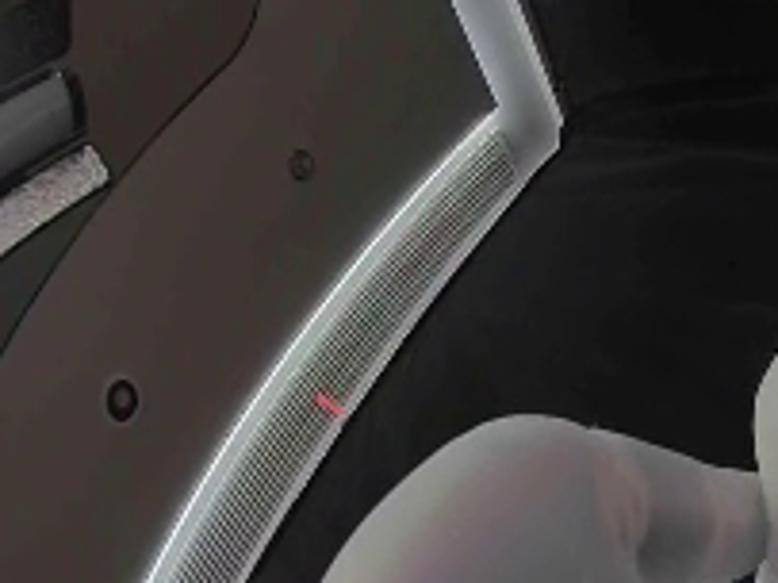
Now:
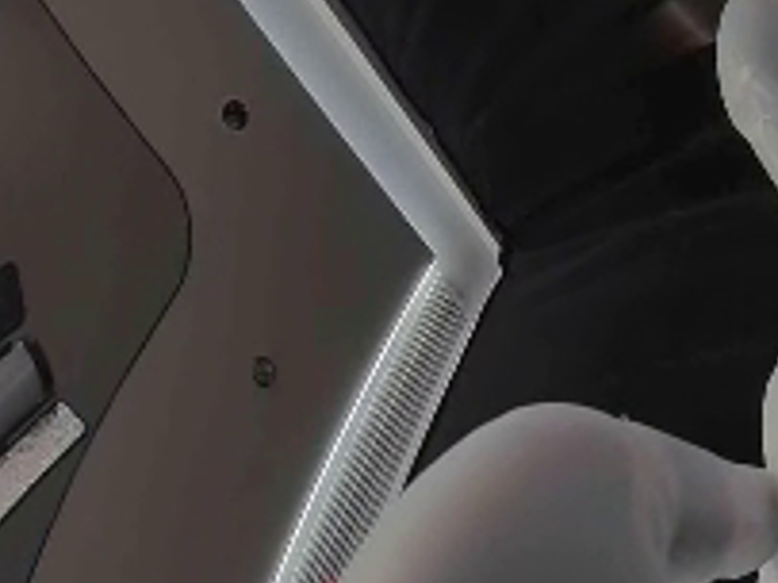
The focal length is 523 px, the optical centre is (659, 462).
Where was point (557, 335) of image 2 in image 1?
[600, 229]
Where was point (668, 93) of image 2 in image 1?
[768, 34]
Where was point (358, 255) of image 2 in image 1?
[420, 80]
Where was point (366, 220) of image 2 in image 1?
[436, 48]
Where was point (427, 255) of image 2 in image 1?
[489, 102]
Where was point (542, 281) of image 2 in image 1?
[595, 171]
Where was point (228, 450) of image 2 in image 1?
[249, 233]
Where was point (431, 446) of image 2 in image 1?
[452, 298]
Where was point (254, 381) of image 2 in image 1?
[290, 172]
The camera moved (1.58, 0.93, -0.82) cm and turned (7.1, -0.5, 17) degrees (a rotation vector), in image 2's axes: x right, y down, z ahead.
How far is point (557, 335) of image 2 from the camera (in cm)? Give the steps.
Same point in image 1: (600, 229)
Lens distortion: too large to triangulate
Estimated depth ≈ 125.4 cm
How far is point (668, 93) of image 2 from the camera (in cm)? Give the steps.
Same point in image 1: (768, 34)
Lens distortion: too large to triangulate
Estimated depth ≈ 119.7 cm
